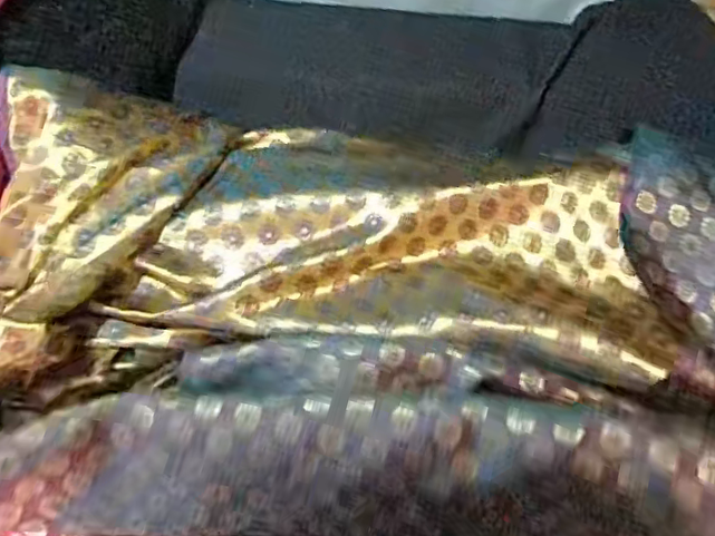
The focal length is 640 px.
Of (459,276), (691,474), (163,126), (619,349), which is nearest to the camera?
(691,474)

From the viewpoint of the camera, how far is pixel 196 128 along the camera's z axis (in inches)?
20.67

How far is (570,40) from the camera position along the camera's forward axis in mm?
600

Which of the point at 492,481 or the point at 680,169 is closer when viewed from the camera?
the point at 492,481

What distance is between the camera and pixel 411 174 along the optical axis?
478 mm

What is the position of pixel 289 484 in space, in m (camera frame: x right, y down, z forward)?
(-0.038, 0.121, 0.399)

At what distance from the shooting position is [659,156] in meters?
0.486

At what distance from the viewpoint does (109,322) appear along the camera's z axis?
17.58 inches

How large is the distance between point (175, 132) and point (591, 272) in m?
0.343

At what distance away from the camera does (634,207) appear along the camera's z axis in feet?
1.573

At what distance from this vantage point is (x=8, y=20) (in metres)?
0.578

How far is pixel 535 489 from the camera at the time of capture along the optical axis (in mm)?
372

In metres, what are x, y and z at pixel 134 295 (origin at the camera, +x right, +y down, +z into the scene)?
(-0.152, 0.015, 0.458)

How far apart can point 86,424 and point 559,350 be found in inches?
11.29

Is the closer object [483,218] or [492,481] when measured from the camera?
[492,481]

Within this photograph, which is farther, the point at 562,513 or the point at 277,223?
the point at 277,223

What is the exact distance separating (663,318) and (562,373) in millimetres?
108

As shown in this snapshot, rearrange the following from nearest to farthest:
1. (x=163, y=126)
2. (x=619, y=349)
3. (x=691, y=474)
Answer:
(x=691, y=474) → (x=619, y=349) → (x=163, y=126)

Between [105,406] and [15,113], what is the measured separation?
0.810 feet

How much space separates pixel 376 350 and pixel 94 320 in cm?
18.8

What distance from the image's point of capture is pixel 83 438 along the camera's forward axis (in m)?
0.408

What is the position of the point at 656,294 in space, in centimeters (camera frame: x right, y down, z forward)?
(21.9, 1.7, 46.0)

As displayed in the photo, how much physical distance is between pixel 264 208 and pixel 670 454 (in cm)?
29.6
